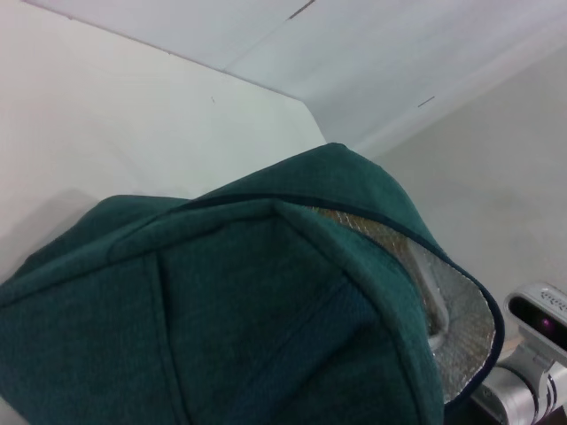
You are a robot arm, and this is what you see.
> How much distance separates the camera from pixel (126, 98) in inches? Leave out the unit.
18.0
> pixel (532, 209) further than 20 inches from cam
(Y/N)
Y.
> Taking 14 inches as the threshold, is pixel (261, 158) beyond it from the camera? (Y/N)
Y.
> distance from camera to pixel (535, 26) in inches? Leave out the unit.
38.9
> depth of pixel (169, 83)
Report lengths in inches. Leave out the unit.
21.0
